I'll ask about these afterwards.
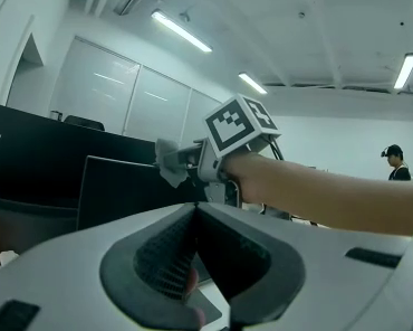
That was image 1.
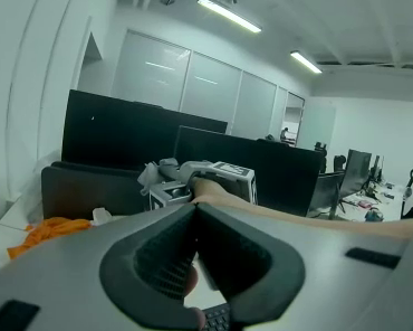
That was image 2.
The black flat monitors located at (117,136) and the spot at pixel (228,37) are 3.40 metres apart.
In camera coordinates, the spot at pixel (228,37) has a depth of 2.75 metres.
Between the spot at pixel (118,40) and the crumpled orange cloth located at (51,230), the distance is 2.81 metres.
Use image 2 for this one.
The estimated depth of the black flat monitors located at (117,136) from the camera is 0.52 metres.
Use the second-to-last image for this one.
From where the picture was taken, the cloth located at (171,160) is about 0.30 metres away.
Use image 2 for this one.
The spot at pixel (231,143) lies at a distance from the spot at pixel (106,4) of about 2.23 metres.
